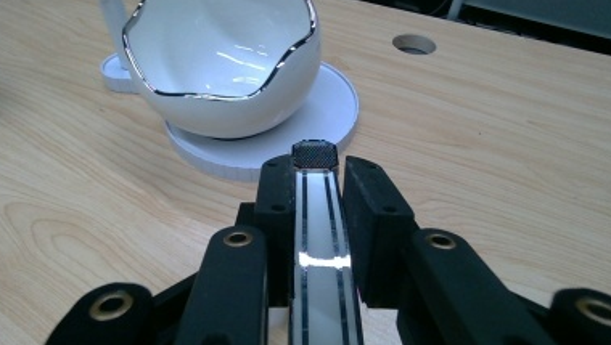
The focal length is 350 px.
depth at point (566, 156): 29.1 cm.
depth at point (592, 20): 135.7 cm.
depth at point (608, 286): 21.4 cm.
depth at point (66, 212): 23.1 cm.
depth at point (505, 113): 32.8 cm.
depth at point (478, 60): 39.1 cm.
